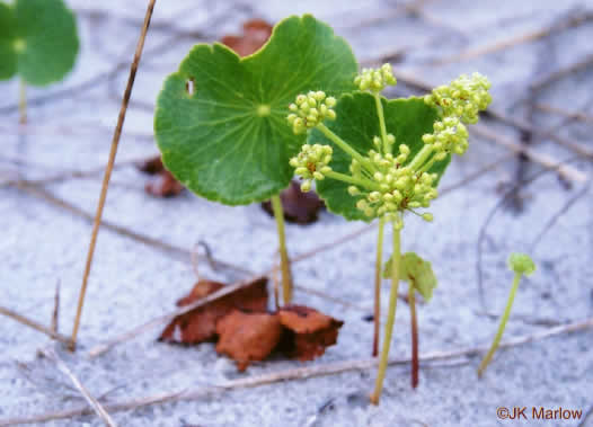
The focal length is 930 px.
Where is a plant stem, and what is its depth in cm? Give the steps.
Pixel: (389, 314)
Opposite edges: (378, 402), (398, 213)
Size in the image = sqrt((398 - 378)**2 + (402 - 213)**2) = 190 px
True size ~ 5.0 cm
Depth = focal length * true size / size in the image = 930 * 5.0 / 190 = 24.5 cm
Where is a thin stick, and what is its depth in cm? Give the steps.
Pixel: (184, 251)
Opposite edges: (18, 187), (363, 309)
Size in the image = sqrt((363 - 18)**2 + (309 - 187)**2) = 366 px
True size ~ 12.2 cm
Depth = focal length * true size / size in the image = 930 * 12.2 / 366 = 31.0 cm
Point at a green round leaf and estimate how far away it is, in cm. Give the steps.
Pixel: (247, 109)
Opposite edges: (175, 175), (333, 33)
Size in the image = sqrt((333 - 175)**2 + (175 - 33)**2) = 212 px
True size ~ 5.6 cm
Depth = focal length * true size / size in the image = 930 * 5.6 / 212 = 24.6 cm
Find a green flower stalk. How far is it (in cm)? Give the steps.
Pixel: (389, 162)
Opposite edges: (372, 399), (389, 68)
Size in the image = sqrt((389 - 372)**2 + (399 - 68)**2) = 331 px
True size ~ 7.8 cm
Depth = focal length * true size / size in the image = 930 * 7.8 / 331 = 21.9 cm
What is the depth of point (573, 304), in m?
0.286
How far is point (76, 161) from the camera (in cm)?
36.2
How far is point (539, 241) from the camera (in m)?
0.316
